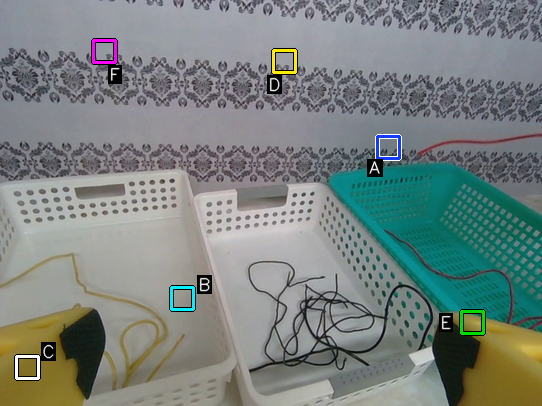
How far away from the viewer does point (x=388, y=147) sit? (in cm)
about 60.9 centimetres
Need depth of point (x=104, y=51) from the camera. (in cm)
about 45.2 centimetres
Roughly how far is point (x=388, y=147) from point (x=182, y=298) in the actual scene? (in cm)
about 44.2 centimetres
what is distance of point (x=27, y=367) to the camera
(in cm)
about 6.7 centimetres
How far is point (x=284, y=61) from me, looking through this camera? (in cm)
about 49.7 centimetres
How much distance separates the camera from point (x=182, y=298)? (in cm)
about 41.2 centimetres
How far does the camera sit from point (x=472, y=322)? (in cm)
about 8.2 centimetres
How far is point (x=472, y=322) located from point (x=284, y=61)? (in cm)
about 48.2 centimetres
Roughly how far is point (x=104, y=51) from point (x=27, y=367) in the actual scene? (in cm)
about 48.7 centimetres
